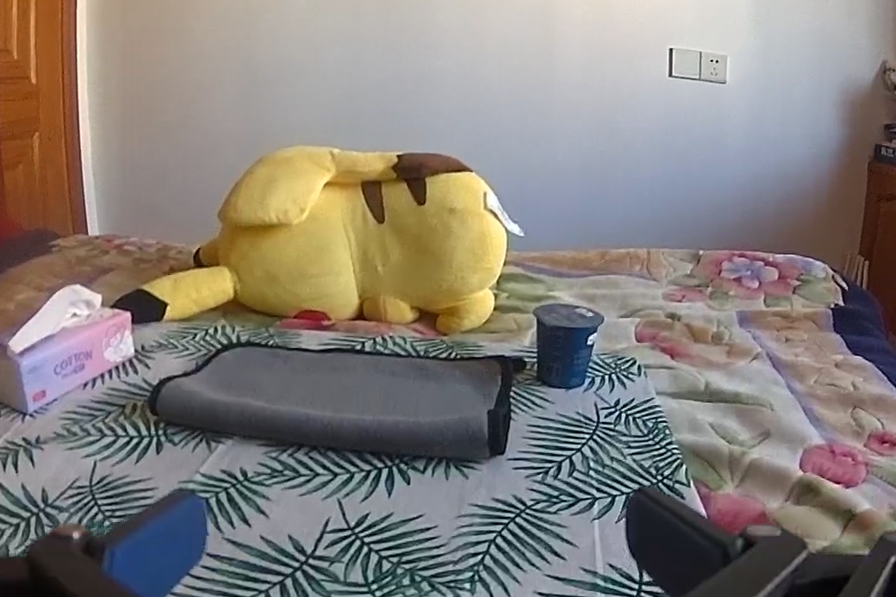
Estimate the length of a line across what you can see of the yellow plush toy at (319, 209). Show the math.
Physical span ~ 21.7 cm
Endpoints: (316, 311), (322, 148)
Span in pixels = sqrt((322 - 316)**2 + (311 - 148)**2) = 163 px
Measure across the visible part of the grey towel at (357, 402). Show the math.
Physical span ~ 30.5 cm
Endpoints: (153, 393), (509, 409)
Span in pixels = sqrt((509 - 153)**2 + (409 - 393)**2) = 356 px
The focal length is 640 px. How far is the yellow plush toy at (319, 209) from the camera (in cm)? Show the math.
Distance = focal length * physical span / span in pixels = 640 * 21.7 / 163 = 85.2 cm
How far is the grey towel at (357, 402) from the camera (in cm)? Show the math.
Distance = focal length * physical span / span in pixels = 640 * 30.5 / 356 = 54.8 cm
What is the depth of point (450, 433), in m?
0.475
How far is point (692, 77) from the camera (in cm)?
156.0
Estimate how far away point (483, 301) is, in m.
0.823
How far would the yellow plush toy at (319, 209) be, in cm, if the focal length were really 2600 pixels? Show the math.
Distance = focal length * physical span / span in pixels = 2600 * 21.7 / 163 = 346.1 cm
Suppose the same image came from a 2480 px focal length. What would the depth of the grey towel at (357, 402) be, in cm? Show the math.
Distance = focal length * physical span / span in pixels = 2480 * 30.5 / 356 = 212.5 cm
